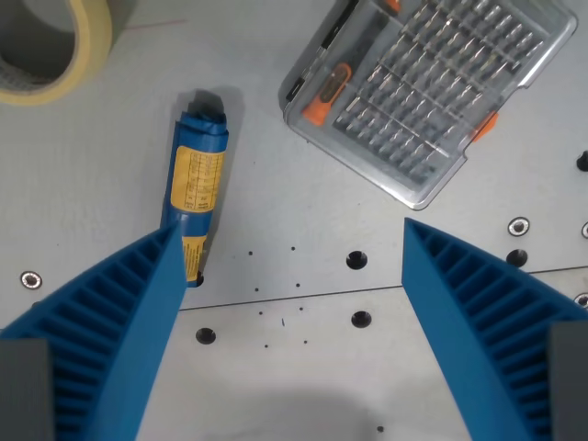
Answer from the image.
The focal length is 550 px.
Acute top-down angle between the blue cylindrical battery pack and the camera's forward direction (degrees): 16
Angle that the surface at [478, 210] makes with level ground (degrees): 0
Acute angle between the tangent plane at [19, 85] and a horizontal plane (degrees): 90
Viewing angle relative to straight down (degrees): 26
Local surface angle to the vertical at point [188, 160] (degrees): 68
